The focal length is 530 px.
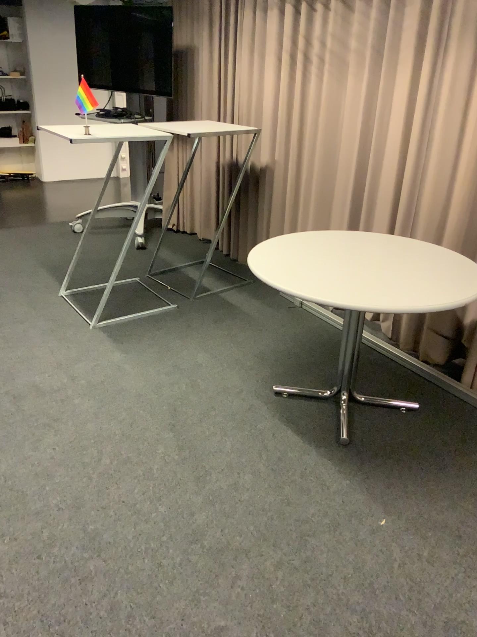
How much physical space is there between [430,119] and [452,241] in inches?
24.3

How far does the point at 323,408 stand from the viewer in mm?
2537

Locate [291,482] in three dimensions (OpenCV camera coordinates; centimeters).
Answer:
(21, 67, 205)

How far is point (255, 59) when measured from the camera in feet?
12.1

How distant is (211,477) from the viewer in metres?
2.06

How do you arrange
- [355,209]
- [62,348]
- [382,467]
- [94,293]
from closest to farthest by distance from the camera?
[382,467] → [62,348] → [355,209] → [94,293]

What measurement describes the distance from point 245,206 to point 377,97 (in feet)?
4.97

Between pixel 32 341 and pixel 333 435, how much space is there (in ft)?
5.84

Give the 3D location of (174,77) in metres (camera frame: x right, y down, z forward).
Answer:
(-0.52, -1.91, 4.31)

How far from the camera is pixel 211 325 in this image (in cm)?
329

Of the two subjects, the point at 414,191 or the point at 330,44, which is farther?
the point at 330,44

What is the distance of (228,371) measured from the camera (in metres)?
2.81

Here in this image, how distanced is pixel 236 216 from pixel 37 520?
9.68 ft

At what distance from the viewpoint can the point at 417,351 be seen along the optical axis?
9.69 feet

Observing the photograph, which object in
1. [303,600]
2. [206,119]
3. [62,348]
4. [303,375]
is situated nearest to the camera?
[303,600]

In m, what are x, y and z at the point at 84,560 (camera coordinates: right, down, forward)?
(-0.49, 0.80, 1.70)

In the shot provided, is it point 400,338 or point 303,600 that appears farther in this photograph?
point 400,338

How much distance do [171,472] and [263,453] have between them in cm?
40

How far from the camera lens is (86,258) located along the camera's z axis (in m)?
4.29

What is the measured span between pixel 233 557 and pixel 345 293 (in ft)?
3.23

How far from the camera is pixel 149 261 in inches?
168

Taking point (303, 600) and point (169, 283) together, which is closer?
point (303, 600)

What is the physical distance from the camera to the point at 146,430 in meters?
2.32
